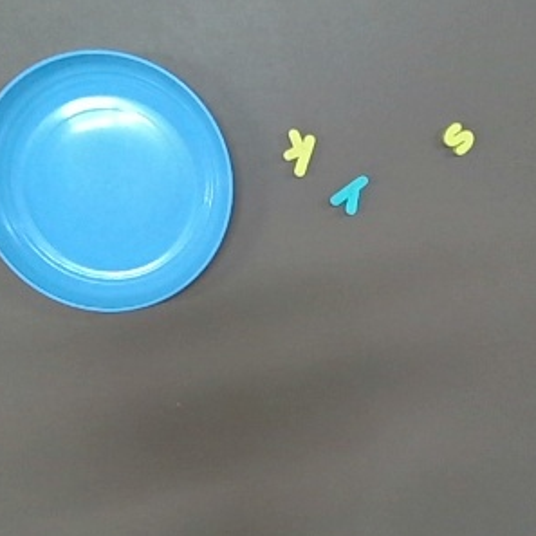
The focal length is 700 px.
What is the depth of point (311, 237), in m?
0.58
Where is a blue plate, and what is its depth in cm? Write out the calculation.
Position in the image: (101, 166)
Edge pixels: (101, 51), (101, 309)
Apparent span = 309 − 51 = 258 px
Actual span ≈ 19.7 cm
Depth = focal length × actual span / apparent span = 700 × 19.7 / 258 = 53.4 cm
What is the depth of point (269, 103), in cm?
55.2
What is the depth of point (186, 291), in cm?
58.9
